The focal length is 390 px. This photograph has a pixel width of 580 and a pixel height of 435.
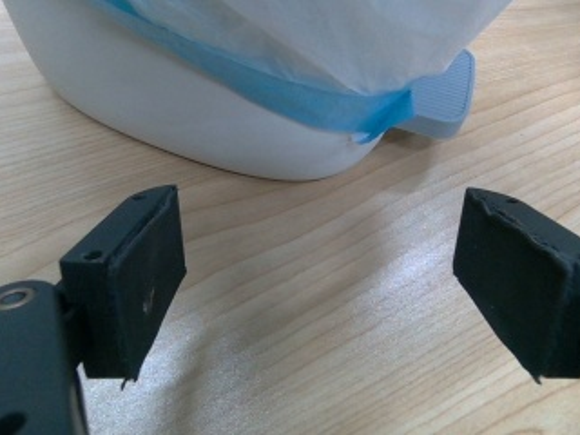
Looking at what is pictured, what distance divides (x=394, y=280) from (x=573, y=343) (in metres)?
0.08

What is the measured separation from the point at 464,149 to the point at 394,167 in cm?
4.6

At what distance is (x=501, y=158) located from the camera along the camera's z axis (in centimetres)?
20.8

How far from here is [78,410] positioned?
51mm

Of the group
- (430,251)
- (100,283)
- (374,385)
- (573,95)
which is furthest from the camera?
(573,95)

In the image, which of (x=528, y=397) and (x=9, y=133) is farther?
(x=9, y=133)

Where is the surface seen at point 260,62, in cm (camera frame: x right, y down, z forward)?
(-0.9, -4.5, 11.5)

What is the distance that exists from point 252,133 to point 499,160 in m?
0.14

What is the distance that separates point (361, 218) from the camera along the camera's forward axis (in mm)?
171

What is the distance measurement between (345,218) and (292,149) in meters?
0.04

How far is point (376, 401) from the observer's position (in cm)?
12.8

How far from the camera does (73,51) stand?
145mm

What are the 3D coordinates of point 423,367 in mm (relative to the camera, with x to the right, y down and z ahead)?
(47, 52, 137)

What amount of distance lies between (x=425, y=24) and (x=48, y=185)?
14.9 cm

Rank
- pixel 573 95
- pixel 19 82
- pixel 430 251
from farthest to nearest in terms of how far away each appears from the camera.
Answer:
pixel 573 95 > pixel 19 82 > pixel 430 251

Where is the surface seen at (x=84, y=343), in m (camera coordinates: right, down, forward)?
(-0.038, 0.023, 0.073)

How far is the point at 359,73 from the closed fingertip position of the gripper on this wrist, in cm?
4.0

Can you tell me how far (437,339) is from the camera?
0.471 feet

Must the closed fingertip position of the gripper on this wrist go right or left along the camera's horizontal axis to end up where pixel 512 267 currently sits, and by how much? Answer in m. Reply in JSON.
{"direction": "right", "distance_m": 0.042}

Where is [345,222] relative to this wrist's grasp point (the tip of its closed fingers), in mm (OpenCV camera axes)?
(18, 7, 61)

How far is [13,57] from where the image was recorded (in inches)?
7.94

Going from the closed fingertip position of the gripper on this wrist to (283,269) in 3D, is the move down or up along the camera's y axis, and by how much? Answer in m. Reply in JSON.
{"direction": "down", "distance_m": 0.024}

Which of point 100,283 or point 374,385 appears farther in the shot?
point 374,385

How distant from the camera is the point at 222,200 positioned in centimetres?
16.7

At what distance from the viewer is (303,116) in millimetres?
136

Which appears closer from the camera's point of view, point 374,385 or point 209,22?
point 209,22

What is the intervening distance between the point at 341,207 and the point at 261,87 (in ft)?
0.22
